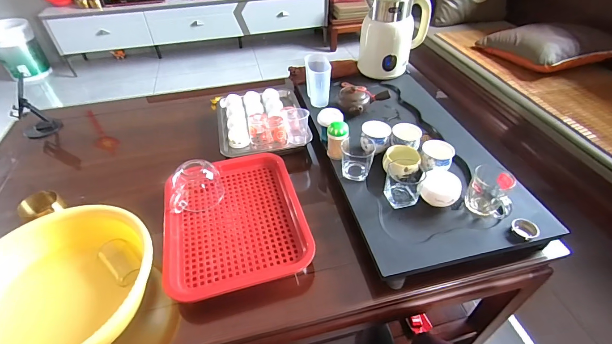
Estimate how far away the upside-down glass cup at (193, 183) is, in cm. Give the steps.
Edge pixels: (171, 186), (223, 186)
Actual span ~ 11.2 cm
Span in pixels = 223 - 171 = 52 px
Focal length ~ 320 px
Depth = focal length * actual span / span in pixels = 320 * 11.2 / 52 = 68.9 cm
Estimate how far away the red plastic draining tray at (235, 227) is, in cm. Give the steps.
Edge pixels: (162, 282), (314, 239)
Actual span ~ 33.3 cm
Span in pixels = sqrt((314 - 162)**2 + (282 - 239)**2) = 158 px
Depth = focal length * actual span / span in pixels = 320 * 33.3 / 158 = 67.4 cm
